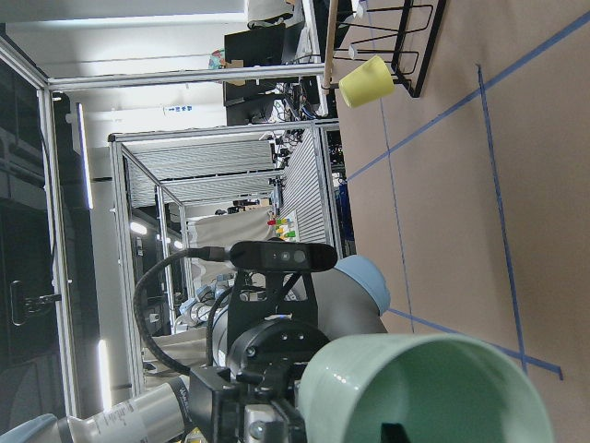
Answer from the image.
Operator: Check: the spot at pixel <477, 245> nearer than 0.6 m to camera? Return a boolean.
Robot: False
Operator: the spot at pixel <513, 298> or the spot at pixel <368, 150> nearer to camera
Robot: The spot at pixel <513, 298>.
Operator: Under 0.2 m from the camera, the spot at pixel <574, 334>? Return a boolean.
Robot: False
